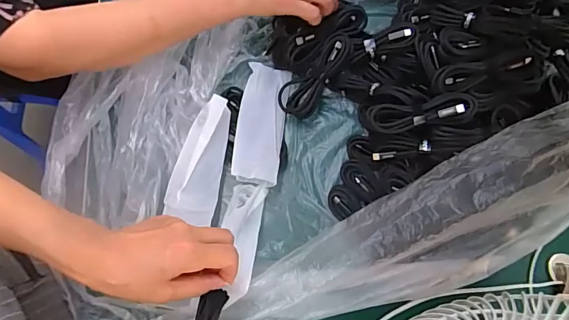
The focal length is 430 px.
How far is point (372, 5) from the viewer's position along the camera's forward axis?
547 mm

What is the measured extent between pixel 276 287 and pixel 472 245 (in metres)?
0.20

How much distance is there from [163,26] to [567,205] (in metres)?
0.44

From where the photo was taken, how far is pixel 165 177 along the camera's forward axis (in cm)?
46.6

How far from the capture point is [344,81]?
0.50 meters

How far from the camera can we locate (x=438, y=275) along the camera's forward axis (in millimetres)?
435

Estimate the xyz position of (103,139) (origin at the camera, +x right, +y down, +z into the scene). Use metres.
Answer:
(-0.207, -0.023, 0.496)

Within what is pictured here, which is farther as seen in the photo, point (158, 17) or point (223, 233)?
point (158, 17)

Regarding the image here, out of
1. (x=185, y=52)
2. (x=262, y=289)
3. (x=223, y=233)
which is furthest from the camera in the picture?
(x=185, y=52)

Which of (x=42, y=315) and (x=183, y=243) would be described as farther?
(x=42, y=315)

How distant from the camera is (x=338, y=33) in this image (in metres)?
0.49

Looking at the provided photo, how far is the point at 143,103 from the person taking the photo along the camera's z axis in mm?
472

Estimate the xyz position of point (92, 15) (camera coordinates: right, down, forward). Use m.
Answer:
(-0.189, -0.142, 0.427)

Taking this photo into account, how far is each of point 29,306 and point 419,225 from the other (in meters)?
0.35

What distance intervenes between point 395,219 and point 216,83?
24.9 cm

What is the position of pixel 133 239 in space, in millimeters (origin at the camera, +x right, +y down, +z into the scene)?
(-118, 62, 341)

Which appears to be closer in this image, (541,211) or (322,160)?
(541,211)

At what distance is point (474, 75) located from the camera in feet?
1.47

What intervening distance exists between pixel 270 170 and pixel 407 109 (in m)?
0.16

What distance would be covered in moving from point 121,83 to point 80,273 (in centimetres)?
23.1

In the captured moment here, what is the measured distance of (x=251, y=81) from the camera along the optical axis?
1.653 ft

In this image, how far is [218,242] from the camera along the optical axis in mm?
365

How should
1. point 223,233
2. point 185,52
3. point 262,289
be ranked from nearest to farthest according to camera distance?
point 223,233 < point 262,289 < point 185,52
